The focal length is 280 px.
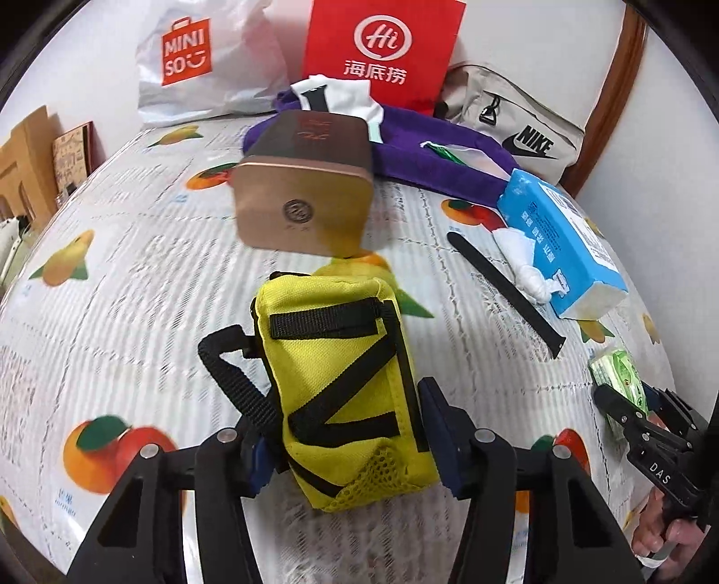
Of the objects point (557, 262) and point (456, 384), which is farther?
point (557, 262)

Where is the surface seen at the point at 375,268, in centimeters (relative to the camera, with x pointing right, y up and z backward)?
(1.3, 2.9, -17.9)

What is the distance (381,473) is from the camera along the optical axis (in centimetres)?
8.9

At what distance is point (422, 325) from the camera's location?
0.160 meters

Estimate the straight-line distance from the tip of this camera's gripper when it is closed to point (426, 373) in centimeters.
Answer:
4.0

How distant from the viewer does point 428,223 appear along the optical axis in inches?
8.82

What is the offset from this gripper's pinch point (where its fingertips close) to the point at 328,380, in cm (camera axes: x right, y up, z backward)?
(-1.0, 0.8, 2.3)

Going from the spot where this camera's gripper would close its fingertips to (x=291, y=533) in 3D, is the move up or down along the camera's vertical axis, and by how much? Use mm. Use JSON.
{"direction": "down", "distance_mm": 59}

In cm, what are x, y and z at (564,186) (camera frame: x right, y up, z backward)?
(60.2, 36.3, -56.2)

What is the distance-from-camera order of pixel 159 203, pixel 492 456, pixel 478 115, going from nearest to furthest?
pixel 492 456 < pixel 159 203 < pixel 478 115

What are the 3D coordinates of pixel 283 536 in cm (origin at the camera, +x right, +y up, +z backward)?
(-3.0, -9.5, -8.5)

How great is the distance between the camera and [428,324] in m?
0.162

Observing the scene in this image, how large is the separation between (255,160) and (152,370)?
123mm

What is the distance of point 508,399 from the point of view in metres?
0.142

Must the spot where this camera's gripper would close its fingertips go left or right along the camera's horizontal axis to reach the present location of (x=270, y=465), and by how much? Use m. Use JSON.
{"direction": "left", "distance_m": 0.028}

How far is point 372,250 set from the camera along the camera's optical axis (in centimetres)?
19.0

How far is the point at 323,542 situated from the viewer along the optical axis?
0.087 metres

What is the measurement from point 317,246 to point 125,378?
140 mm

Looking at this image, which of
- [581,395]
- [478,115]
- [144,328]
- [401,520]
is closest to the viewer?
[401,520]

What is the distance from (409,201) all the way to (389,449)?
8.42 inches

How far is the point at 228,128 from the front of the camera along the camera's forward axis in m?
0.284

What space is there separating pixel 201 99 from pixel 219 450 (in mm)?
430

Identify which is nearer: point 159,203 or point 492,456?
point 492,456

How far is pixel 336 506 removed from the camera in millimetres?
86

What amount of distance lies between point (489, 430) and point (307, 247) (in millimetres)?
145

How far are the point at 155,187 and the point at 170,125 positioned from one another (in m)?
0.218

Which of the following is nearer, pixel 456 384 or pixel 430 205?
pixel 456 384
